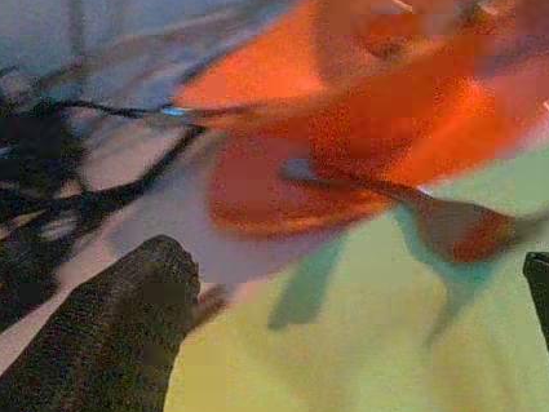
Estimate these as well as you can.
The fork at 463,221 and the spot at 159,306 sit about 12.2 centimeters from each other.
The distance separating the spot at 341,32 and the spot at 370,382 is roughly 25.2 centimeters.
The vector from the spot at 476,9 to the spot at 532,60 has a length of 9.8 centimeters.
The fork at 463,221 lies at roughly 17.6 centimeters from the camera.
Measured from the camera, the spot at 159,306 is 8.8 centimeters away.
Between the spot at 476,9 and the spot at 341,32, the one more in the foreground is the spot at 476,9.
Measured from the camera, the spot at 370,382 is 16.5 centimeters away.
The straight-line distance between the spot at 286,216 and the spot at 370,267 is 6.1 centimeters.
